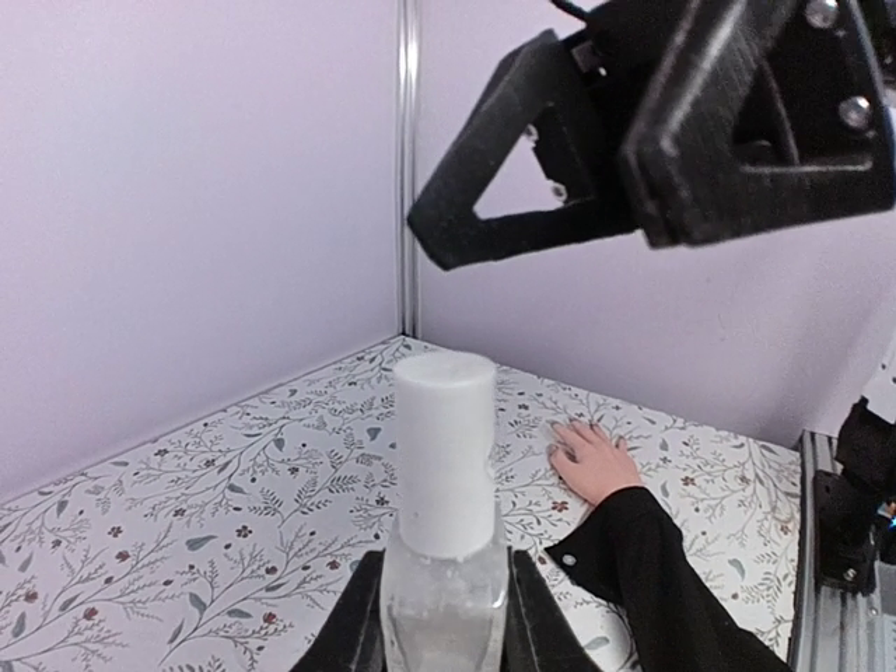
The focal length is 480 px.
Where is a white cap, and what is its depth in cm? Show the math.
Pixel: (443, 388)
Edge pixels: (399, 455), (489, 455)
Span in pixels = 489 - 399 = 90 px
True span ≈ 1.3 cm
Depth = focal length × true span / span in pixels = 480 × 1.3 / 90 = 6.9 cm
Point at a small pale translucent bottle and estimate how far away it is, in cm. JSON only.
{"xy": [443, 588], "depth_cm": 6.6}
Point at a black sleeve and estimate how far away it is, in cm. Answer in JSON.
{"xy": [623, 556], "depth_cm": 34.3}
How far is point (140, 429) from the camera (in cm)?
54.4
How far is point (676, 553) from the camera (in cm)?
31.8
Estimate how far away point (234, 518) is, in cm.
42.0
